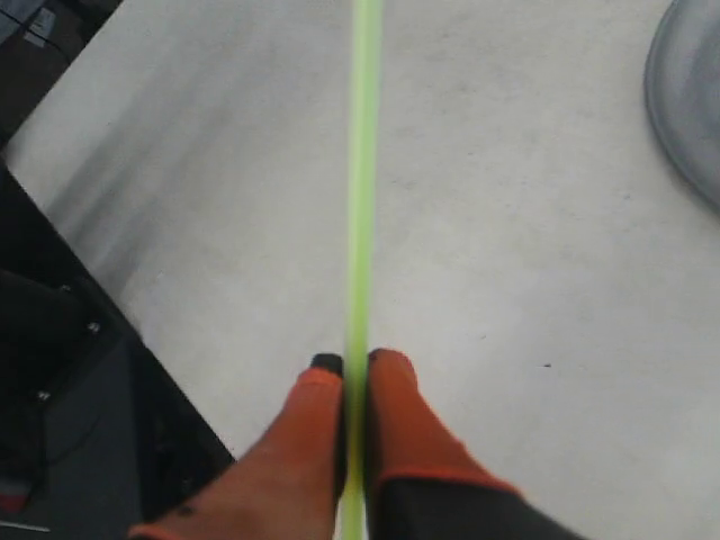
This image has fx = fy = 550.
- Of the two, the surface at (110, 487) and the surface at (473, 380), which one is farther back?
- Comparing the surface at (473, 380) and the surface at (110, 487), the more distant object is the surface at (110, 487).
- From the camera, how far is the surface at (493, 459), in cm?
- From where the picture was taken, the surface at (493, 459) is about 29.6 cm away.
- Looking at this photo, what's the depth of the surface at (419, 404), in cm?
- The photo places the surface at (419, 404) at a depth of 9.2 cm.
